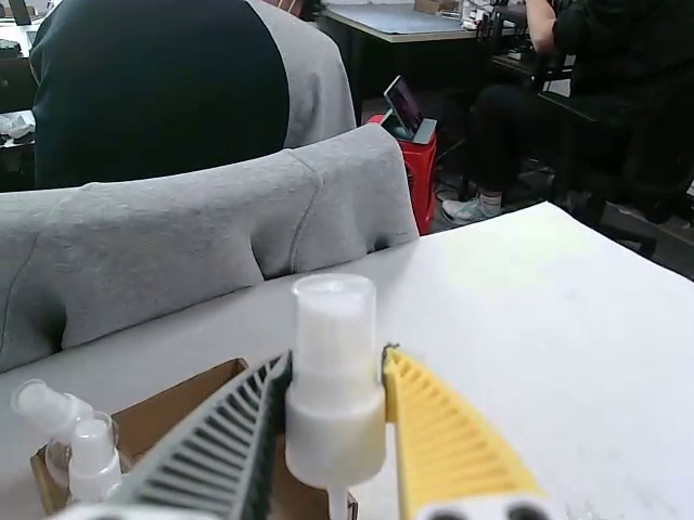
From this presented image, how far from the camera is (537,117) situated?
1.65 m

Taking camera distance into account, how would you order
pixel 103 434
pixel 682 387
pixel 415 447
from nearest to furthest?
pixel 415 447 → pixel 103 434 → pixel 682 387

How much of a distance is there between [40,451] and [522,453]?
0.35m

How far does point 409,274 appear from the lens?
0.58m

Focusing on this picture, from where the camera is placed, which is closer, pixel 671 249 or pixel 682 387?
pixel 682 387

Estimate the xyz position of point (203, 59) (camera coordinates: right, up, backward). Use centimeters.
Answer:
(-16.6, 23.2, -56.4)

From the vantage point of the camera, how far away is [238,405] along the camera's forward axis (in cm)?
9.6

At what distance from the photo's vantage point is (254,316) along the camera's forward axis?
19.86 inches

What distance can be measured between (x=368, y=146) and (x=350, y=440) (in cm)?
35.2

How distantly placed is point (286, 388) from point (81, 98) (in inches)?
22.62

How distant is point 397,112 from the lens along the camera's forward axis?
1659 millimetres

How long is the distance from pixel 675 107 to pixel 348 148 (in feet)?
4.80

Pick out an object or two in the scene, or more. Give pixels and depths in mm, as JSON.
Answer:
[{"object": "tilted dark screen", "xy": [403, 106], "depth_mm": 1712}]

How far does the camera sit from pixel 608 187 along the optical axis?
5.361 ft

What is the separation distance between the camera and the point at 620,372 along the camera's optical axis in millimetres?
474

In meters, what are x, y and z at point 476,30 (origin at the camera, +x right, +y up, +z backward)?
(0.477, 0.855, -1.824)

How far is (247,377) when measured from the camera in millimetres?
107

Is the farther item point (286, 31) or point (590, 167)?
point (590, 167)
